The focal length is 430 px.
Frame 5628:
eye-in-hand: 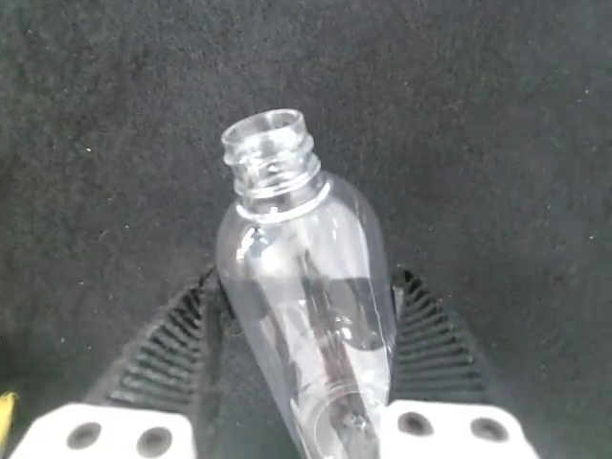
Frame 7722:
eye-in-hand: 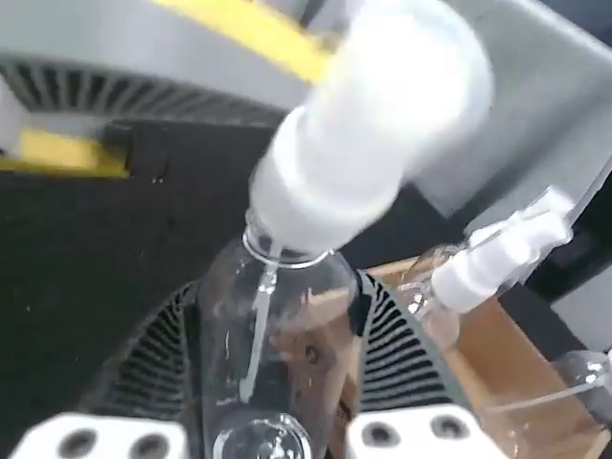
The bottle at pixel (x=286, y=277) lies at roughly 4 in from the camera.
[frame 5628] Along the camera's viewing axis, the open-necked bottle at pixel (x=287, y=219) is 4 in out.
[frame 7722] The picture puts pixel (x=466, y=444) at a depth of 3 in.
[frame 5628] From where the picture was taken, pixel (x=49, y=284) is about 6 in away.
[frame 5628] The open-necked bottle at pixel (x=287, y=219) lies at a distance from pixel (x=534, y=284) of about 4 in.
